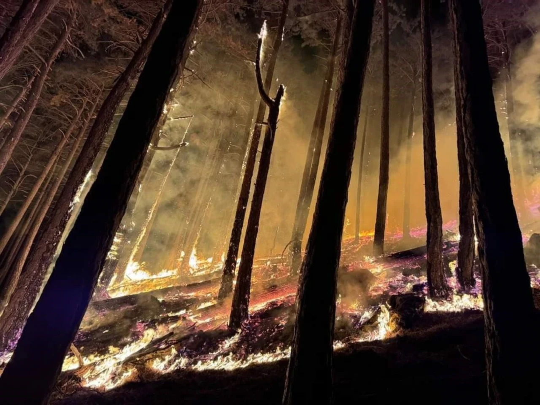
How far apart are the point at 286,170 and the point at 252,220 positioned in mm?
19821

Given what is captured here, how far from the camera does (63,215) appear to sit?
24.6ft

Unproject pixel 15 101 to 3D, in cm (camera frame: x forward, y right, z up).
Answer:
(1119, -1044, 414)

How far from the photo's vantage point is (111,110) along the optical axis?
8.34m

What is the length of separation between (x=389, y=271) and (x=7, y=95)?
72.3ft

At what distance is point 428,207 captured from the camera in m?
7.91

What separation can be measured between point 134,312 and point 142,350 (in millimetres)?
2603

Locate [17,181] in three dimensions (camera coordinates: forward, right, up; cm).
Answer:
(1622, -1503, 127)

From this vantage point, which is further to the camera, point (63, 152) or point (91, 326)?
point (63, 152)

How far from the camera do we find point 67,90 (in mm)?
13250

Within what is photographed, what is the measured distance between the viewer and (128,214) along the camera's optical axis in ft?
47.9

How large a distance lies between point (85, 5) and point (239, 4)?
6.03 metres

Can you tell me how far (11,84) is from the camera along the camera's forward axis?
15203 mm

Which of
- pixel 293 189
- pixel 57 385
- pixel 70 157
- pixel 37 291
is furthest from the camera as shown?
pixel 293 189

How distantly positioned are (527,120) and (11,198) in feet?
110

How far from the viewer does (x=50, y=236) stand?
23.9ft

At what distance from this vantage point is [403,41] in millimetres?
16703

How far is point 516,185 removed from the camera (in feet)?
58.1

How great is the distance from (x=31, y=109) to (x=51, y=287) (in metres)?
11.2

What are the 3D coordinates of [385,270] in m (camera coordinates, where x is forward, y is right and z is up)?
(10.10, 4.29, -2.52)

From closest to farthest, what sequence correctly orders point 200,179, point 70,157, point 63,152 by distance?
point 70,157, point 63,152, point 200,179

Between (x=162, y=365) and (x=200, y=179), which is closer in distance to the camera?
(x=162, y=365)

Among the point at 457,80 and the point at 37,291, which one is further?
the point at 37,291
